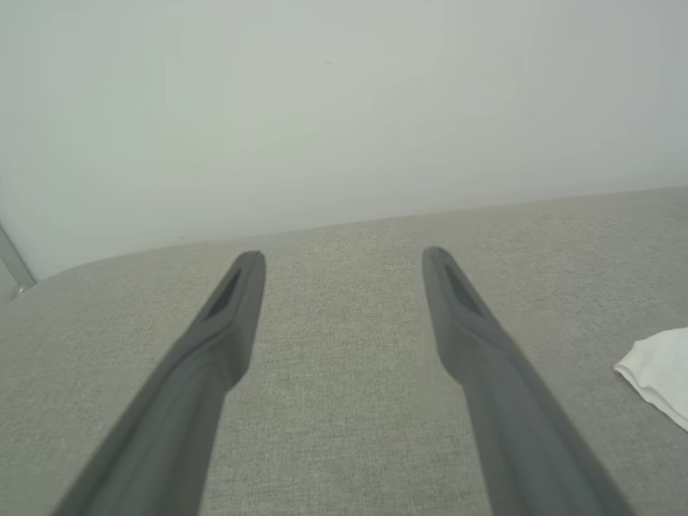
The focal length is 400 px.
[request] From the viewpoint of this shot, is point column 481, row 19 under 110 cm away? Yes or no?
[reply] Yes.
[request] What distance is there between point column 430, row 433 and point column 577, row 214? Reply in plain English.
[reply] The straight-line distance between point column 430, row 433 and point column 577, row 214 is 30.2 cm.
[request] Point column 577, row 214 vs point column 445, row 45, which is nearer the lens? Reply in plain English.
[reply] The nearer to the camera, of point column 577, row 214 and point column 445, row 45, is point column 577, row 214.
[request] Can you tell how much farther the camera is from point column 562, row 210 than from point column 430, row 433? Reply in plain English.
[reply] Seen from the camera, point column 562, row 210 lies further off than point column 430, row 433 by about 19.5 cm.
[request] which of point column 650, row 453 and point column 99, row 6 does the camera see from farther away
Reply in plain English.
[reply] Of point column 650, row 453 and point column 99, row 6, the camera is farther from point column 99, row 6.
